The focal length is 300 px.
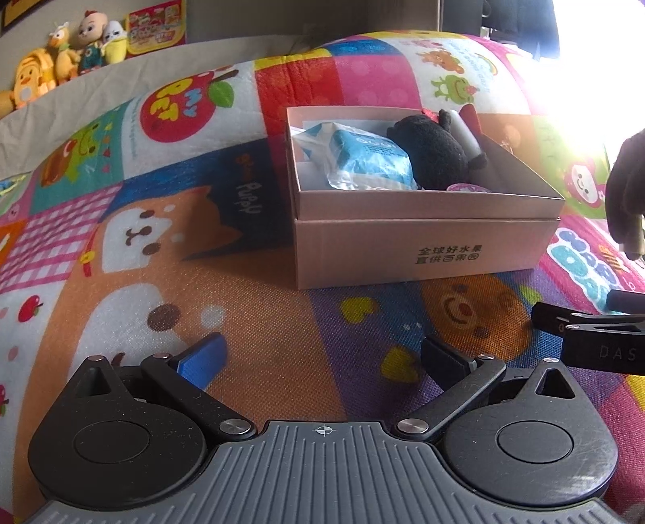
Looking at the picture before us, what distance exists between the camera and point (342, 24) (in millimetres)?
836

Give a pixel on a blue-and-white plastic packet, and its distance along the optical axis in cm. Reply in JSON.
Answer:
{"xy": [363, 161], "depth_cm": 18.8}

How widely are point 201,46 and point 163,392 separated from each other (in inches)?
40.79

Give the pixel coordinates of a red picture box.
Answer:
(157, 26)

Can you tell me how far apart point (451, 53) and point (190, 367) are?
19.96 inches

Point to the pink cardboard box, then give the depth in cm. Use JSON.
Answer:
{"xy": [423, 246], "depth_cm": 17.6}

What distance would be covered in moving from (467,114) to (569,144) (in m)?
0.278

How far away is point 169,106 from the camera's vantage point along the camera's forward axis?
319mm

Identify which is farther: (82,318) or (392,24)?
(392,24)

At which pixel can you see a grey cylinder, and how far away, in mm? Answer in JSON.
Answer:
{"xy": [467, 133], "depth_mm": 258}

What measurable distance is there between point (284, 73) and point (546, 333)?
0.380 metres

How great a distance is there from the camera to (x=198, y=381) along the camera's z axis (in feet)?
0.333

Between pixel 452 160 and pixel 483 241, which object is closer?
pixel 483 241

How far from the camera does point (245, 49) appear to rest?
0.744 meters

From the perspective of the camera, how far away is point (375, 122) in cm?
27.4

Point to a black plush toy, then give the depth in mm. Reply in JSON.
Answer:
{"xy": [435, 148], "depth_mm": 225}

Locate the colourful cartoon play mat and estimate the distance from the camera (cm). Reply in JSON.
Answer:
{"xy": [250, 306], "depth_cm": 18.0}

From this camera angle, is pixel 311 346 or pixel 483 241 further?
pixel 483 241

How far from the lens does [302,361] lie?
152mm

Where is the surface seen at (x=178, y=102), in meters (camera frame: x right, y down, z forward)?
(-0.190, -0.213, 0.319)

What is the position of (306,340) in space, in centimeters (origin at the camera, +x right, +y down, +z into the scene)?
(-1.0, 4.1, 16.2)

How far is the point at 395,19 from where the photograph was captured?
58.9 cm

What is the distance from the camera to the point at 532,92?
1.163ft
